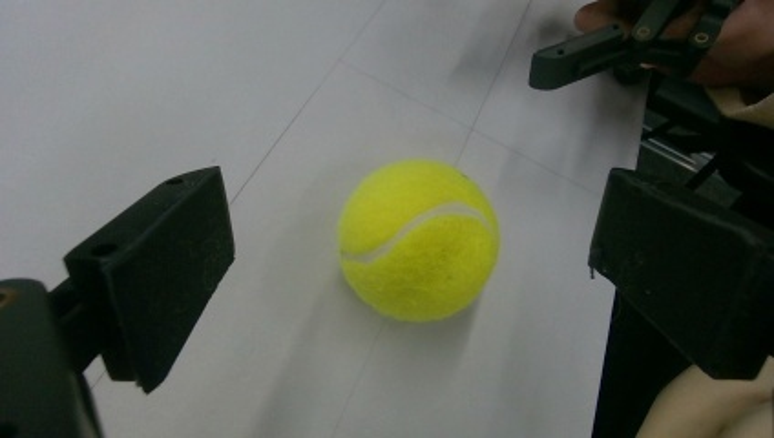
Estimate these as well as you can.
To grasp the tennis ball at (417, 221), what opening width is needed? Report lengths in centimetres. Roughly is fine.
Looks like 6 cm.

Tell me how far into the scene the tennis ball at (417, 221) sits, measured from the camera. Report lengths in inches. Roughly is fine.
It's about 5 in away.

